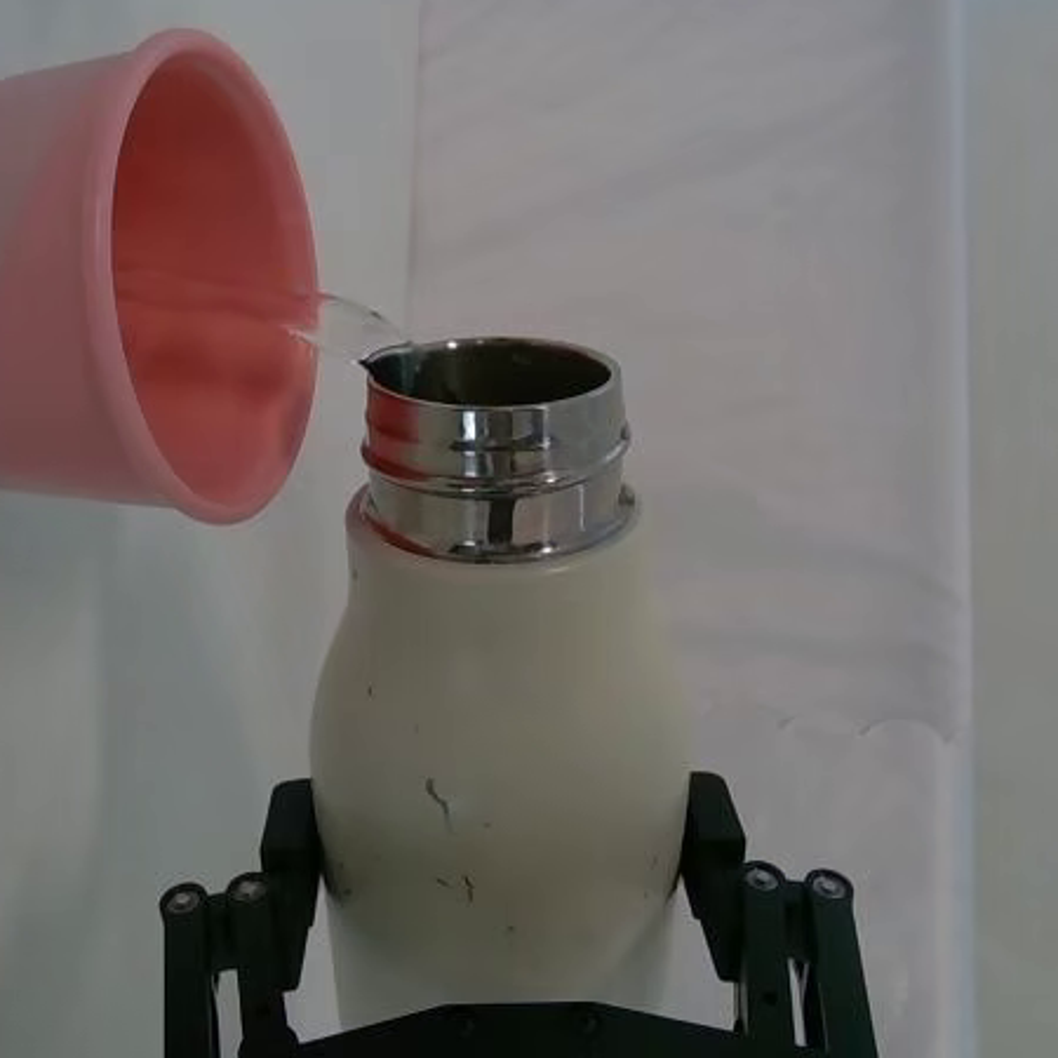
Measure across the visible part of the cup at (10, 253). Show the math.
Real size ~ 5.1 cm
Edge pixels: (10, 78), (10, 487)
Apparent size = 487 - 78 = 409 px
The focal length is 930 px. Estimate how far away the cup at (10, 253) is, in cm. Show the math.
Distance from the camera = focal length * real size / apparent size = 930 * 5.1 / 409 = 11.6 cm
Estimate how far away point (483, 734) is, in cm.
13.4
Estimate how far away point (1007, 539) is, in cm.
54.8
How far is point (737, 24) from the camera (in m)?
0.50
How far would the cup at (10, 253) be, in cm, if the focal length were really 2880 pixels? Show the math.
Distance from the camera = focal length * real size / apparent size = 2880 * 5.1 / 409 = 35.9 cm
